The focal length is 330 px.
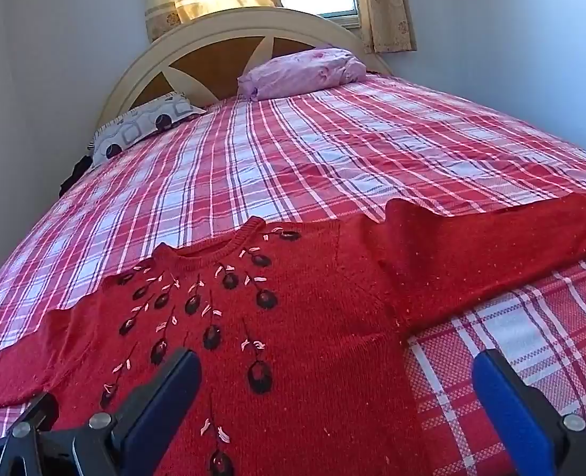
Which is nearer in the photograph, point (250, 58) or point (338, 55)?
point (338, 55)

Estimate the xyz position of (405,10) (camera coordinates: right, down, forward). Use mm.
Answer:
(635, -1427, 1589)

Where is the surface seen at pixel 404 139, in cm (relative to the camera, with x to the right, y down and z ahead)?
(23.3, -21.5, 65.2)

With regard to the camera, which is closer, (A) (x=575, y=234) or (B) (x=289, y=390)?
(B) (x=289, y=390)

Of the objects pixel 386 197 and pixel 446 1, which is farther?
pixel 446 1

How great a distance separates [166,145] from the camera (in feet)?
3.747

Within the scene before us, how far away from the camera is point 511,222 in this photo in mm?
316

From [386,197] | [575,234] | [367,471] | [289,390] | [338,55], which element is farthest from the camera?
[338,55]

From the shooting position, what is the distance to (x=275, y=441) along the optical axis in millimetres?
200

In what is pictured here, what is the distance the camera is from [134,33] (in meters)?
1.564

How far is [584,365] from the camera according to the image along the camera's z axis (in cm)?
17.7

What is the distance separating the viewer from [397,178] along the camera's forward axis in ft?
1.638

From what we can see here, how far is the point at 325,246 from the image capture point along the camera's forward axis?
358 mm

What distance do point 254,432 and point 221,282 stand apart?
18.5 cm

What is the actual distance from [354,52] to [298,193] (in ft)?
5.356

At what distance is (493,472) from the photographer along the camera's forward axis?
15.6 centimetres

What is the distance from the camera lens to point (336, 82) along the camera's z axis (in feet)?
4.630

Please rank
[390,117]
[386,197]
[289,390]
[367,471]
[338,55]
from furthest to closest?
1. [338,55]
2. [390,117]
3. [386,197]
4. [289,390]
5. [367,471]

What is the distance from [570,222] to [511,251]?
114 millimetres

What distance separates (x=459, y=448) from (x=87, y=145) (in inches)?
92.84

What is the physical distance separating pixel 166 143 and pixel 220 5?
1.080m

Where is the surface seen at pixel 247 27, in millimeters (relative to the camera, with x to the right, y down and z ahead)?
(-299, -1212, 1608)

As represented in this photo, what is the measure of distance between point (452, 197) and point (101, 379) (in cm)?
48.1
